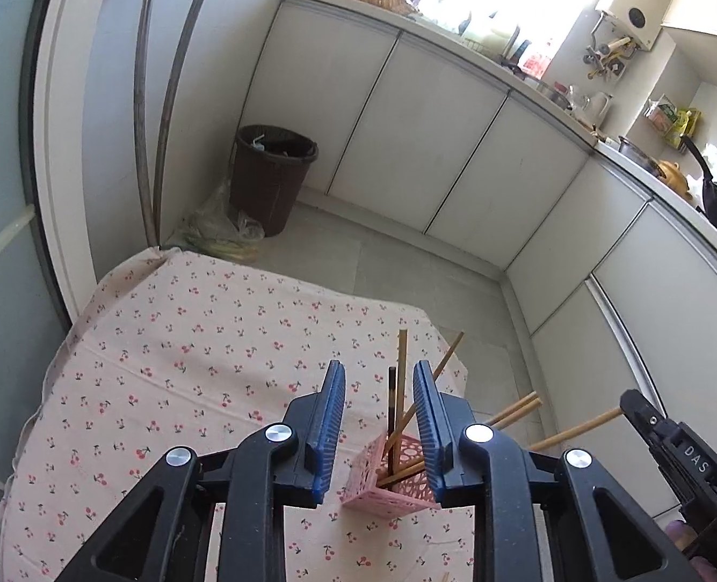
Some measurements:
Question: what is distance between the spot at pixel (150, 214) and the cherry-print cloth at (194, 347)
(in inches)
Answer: Approx. 10.4 in.

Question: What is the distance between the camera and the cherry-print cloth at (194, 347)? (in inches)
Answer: Approx. 15.5 in.

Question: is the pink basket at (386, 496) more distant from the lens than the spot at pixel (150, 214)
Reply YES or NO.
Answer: NO.

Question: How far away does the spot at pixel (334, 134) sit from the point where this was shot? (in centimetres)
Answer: Approx. 102.2 cm.

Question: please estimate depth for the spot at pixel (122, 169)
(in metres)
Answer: Approx. 0.485 m.

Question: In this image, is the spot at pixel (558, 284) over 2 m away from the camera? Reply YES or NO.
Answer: NO.

